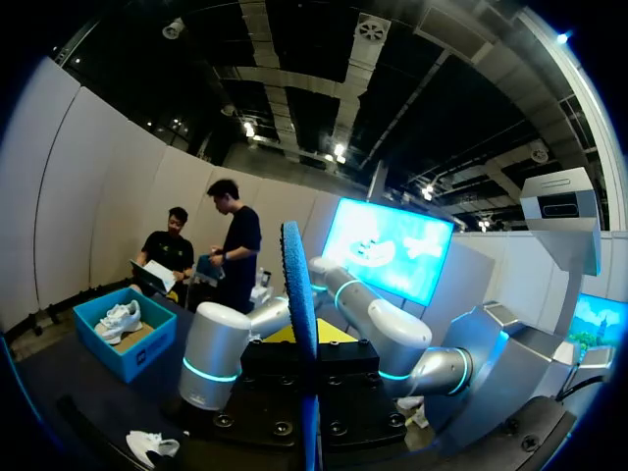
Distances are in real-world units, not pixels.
Can you estimate how far the spot at 192,355 is from the spot at 181,136? Use a full sentence.
Answer:
The straight-line distance between the spot at 181,136 and the spot at 192,355 is 6.17 meters.
Which one is less deep in the scene, the spot at 442,212 or the spot at 181,136? Use a full sentence.
Answer:
Weighing the spot at 442,212 against the spot at 181,136 for camera distance, the nearer is the spot at 181,136.
Taking the spot at 192,355 as the reference, how far behind it is the spot at 327,155 in depth? Use a full sentence.
Answer:
Relative to the camera, the spot at 327,155 is deeper than the spot at 192,355 by 6.00 meters.
When you look at this photo, can you tell me which of the two, the spot at 356,228 or the spot at 438,278, is positioned farther away from the camera that took it? Use a full sentence.
Answer:
Depth comparison of the spot at 356,228 and the spot at 438,278: the farther is the spot at 356,228.
